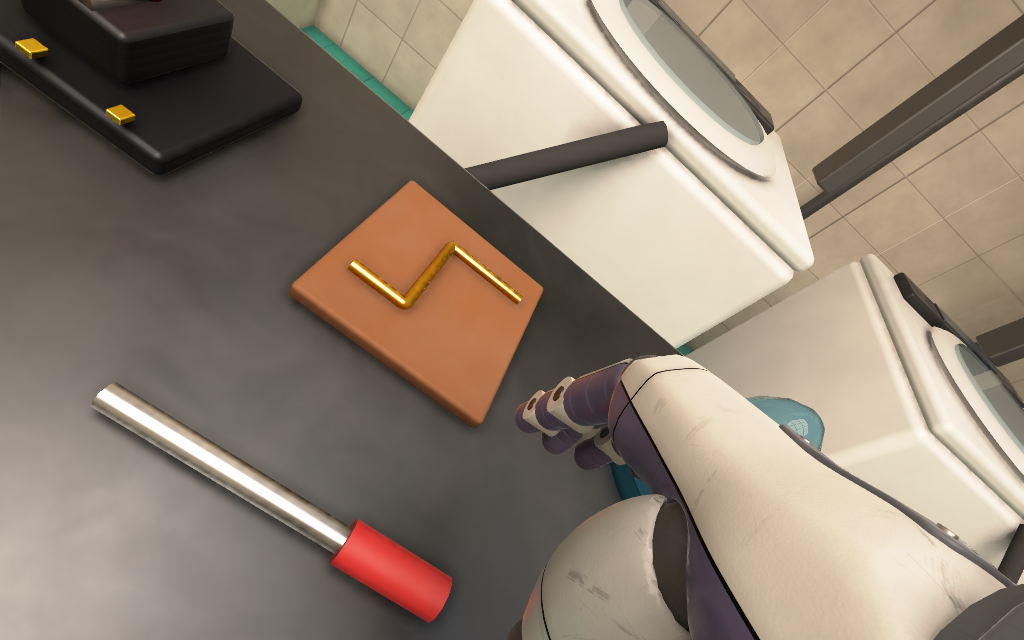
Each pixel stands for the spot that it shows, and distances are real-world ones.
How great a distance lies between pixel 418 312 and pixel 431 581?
0.147 meters

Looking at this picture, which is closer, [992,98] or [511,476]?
[511,476]

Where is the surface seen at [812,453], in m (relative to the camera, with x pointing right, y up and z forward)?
(0.057, -0.025, 0.092)

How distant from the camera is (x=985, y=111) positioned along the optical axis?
1398 mm

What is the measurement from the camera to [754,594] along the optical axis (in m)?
0.068

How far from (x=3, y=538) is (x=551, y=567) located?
0.607 ft

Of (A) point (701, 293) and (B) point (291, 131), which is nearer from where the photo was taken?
(B) point (291, 131)

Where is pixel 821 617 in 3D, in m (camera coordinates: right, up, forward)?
(0.039, -0.038, 0.061)

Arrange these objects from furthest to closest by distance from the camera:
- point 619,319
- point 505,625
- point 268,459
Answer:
point 619,319, point 505,625, point 268,459

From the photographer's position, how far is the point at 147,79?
0.858 ft

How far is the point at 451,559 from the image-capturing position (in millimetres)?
239

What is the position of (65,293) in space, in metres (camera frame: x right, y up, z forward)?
(-0.188, 0.011, 0.203)

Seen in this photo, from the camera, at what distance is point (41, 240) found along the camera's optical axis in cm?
20.8

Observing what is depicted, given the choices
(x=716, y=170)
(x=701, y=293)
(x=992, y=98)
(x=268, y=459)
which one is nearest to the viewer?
(x=268, y=459)

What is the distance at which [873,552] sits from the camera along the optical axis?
6.4 cm

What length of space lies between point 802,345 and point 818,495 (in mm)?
1331

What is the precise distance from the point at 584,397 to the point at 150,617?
17.0 cm

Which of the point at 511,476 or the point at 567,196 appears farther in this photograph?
the point at 567,196

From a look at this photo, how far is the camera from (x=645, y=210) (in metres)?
0.809

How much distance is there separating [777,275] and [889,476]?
479mm

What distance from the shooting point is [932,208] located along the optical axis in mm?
1591

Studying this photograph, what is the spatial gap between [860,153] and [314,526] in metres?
1.420

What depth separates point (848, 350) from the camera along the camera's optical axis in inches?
42.90
